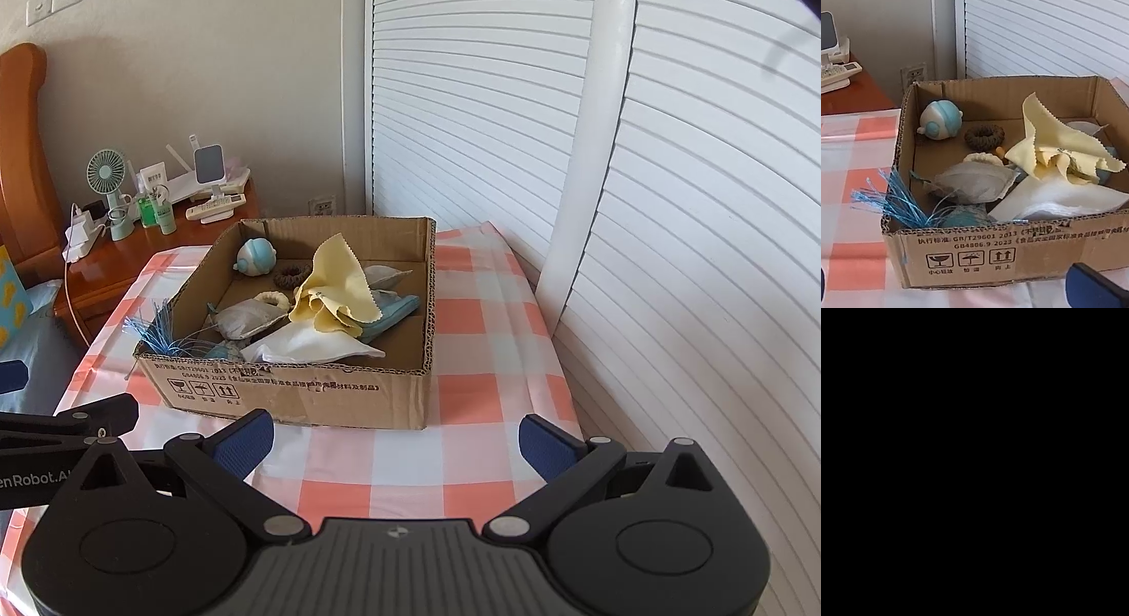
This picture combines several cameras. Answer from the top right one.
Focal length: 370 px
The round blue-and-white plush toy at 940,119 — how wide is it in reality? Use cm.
5.0 cm
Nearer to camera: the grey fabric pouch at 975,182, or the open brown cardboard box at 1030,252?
the open brown cardboard box
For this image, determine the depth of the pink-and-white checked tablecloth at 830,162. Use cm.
45.5 cm
